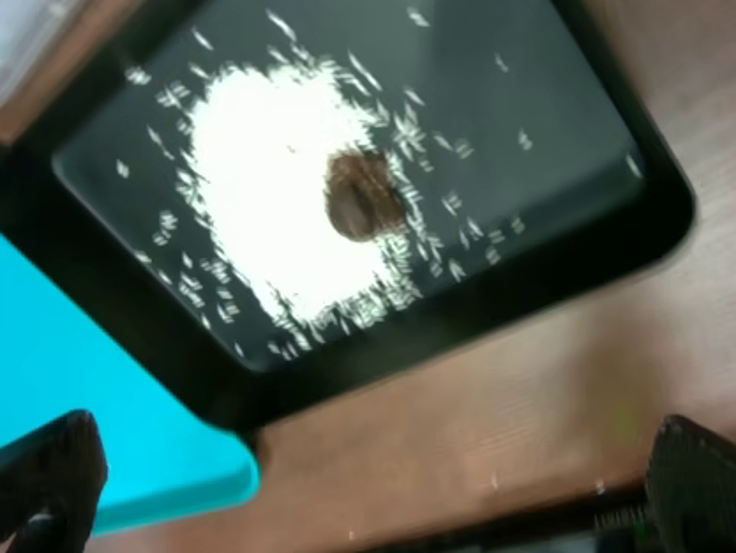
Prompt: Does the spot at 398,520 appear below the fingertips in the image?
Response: Yes.

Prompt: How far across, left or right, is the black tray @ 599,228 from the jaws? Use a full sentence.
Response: The side offset from the fingertips to the black tray @ 599,228 works out to 9.6 cm right.

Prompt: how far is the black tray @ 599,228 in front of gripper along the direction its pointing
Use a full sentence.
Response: Projected onto the approach axis, the distance from the fingertips to the black tray @ 599,228 comes to 15.4 cm.

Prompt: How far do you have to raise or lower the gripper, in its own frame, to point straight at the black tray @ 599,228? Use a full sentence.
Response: The gripper's vertical error to the black tray @ 599,228, expressed in its own frame, is 2.9 cm down.

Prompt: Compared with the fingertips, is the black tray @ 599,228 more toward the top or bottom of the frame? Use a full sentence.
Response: The black tray @ 599,228 is closer to the top edge than the fingertips.

